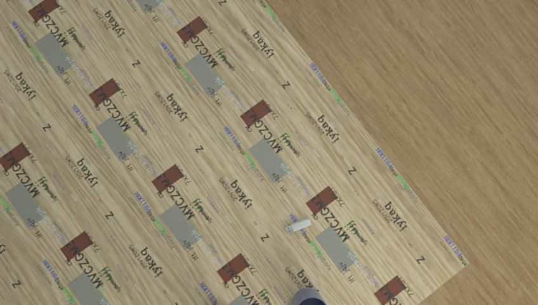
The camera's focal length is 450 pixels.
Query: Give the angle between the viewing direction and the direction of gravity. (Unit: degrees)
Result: 6
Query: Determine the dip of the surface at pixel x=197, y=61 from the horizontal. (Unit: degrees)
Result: 0
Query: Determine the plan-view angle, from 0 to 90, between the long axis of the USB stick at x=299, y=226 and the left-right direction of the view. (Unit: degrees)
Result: 20
